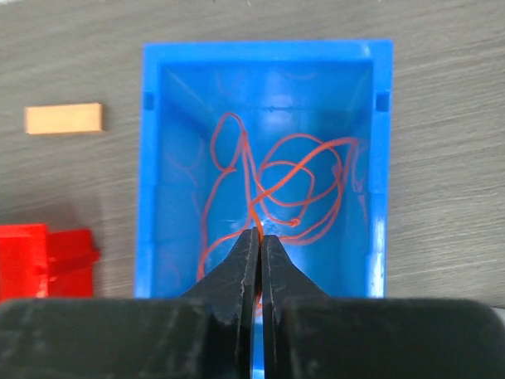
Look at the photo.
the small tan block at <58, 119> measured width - 1 inch
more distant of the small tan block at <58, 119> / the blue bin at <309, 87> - the small tan block
